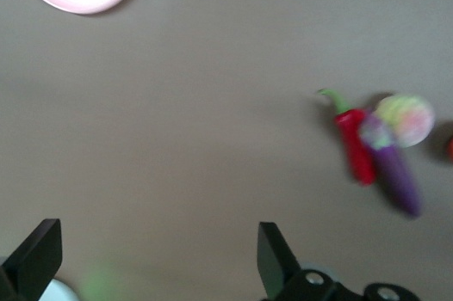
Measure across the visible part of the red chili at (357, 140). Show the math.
Actual size ≈ 15.4 cm
Endpoints: (338, 93), (374, 180)
Size in the image = √((374 - 338)² + (180 - 93)²) = 94 px
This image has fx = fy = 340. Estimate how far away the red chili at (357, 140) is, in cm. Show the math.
Depth = focal length × actual size / size in the image = 340 × 15.4 / 94 = 55.7 cm
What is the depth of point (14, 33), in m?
0.555
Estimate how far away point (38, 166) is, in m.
0.608
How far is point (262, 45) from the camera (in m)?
0.529
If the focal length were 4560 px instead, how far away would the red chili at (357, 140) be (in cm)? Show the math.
Depth = focal length × actual size / size in the image = 4560 × 15.4 / 94 = 747.1 cm
